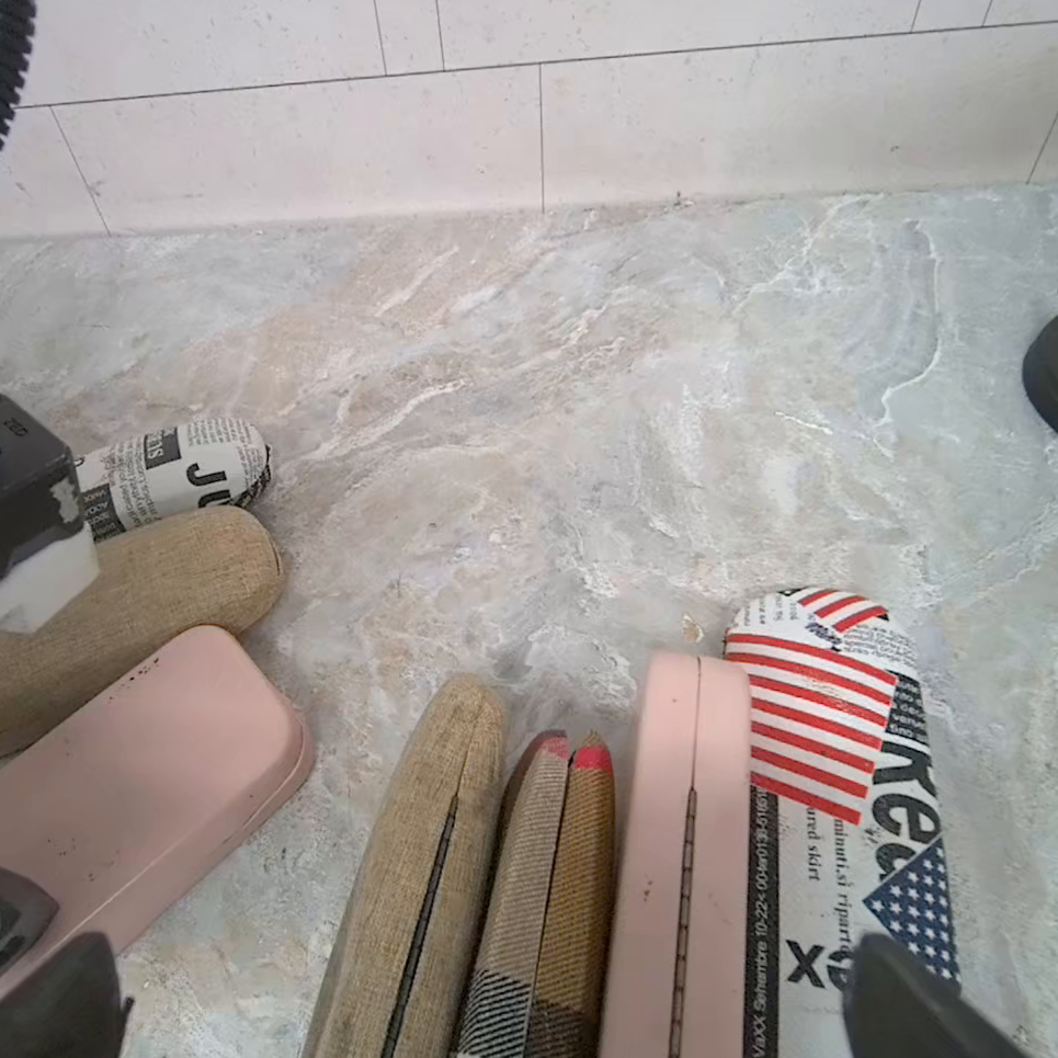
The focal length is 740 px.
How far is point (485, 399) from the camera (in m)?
0.394
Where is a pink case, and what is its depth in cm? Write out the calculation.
Position in the image: (143, 791)
Opposite edges: (17, 758), (148, 927)
Span in pixels = sqrt((148 - 17)^2 + (927 - 758)^2) = 214 px
Physical span ≈ 7.4 cm
Distance = focal length * physical span / span in pixels = 740 * 7.4 / 214 = 25.6 cm
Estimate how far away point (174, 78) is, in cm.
48.7
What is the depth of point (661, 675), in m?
0.213
